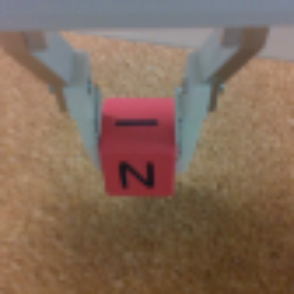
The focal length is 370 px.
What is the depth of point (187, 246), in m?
0.202
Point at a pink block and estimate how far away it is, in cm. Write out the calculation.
Location: (138, 152)
Endpoints: (99, 147), (173, 147)
Size in pixels = 173 − 99 = 74 px
Physical size ≈ 3.7 cm
Distance from the camera = focal length × physical size ÷ size in pixels = 370 × 3.7 ÷ 74 = 18.5 cm
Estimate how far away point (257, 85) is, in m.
0.288
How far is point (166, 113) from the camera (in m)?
0.193
